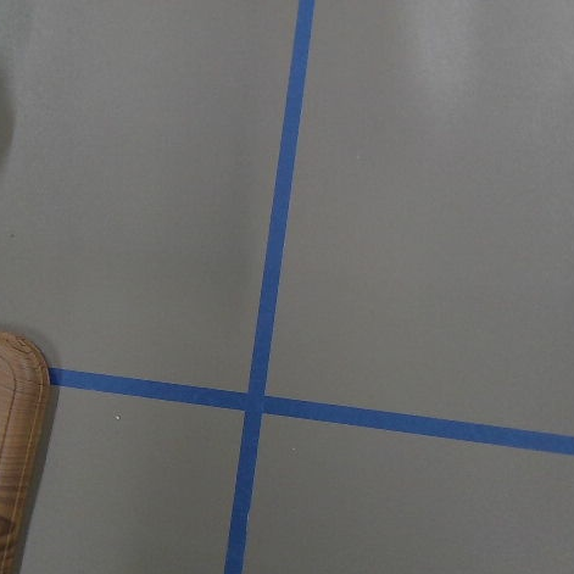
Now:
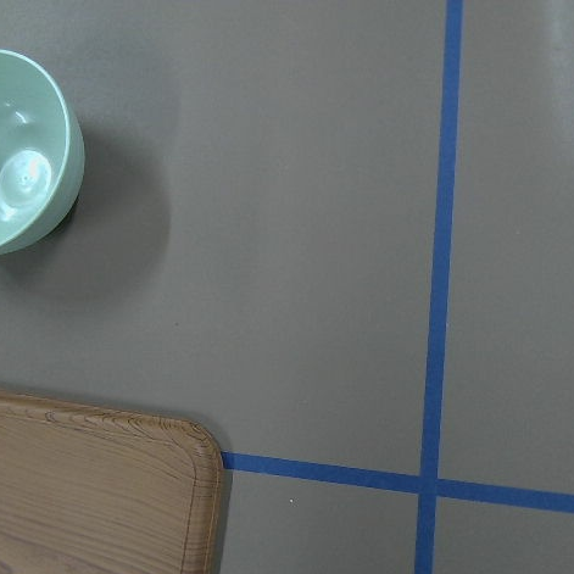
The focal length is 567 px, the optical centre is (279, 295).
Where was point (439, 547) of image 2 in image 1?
[261, 464]
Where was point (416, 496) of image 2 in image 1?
[242, 413]
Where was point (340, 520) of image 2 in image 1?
[165, 437]
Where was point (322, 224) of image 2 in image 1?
[169, 140]
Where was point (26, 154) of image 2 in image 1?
out of view
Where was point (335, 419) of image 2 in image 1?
[168, 336]
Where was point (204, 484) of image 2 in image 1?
[24, 397]
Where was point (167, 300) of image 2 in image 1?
[4, 211]
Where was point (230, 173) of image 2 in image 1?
[80, 84]
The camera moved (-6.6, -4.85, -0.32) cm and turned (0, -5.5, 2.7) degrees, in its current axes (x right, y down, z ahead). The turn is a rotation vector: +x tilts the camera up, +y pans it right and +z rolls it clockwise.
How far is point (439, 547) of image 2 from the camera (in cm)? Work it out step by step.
Match in image 1: (261, 464)
Lens distortion: small
With the camera's turn undone = (261, 464) rotated by (0, 5.5, -2.7) degrees = (323, 464)
Parallax in x = 323 − 439 = -116 px
Pixels from centre = 323 − 279 = 44 px
Depth = (focal length × move right − pixels from centre × move ahead) / parallax = (567 × (-6.6) − 44 × (-0.32)) / (-116) = (-3742.2 − (-14.08)) / (-116) = -3728.12 / (-116) = 32.1 cm
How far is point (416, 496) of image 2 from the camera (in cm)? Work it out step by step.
Match in image 1: (242, 413)
Lens distortion: small
With the camera's turn undone = (242, 413) rotated by (0, 5.5, -2.7) degrees = (302, 413)
Parallax in x = 302 − 416 = -114 px
Pixels from centre = 302 − 279 = 23 px
Depth = (focal length × move right − pixels from centre × move ahead) / parallax = (567 × (-6.6) − 23 × (-0.32)) / (-114) = (-3742.2 − (-7.36)) / (-114) = -3734.84 / (-114) = 32.8 cm
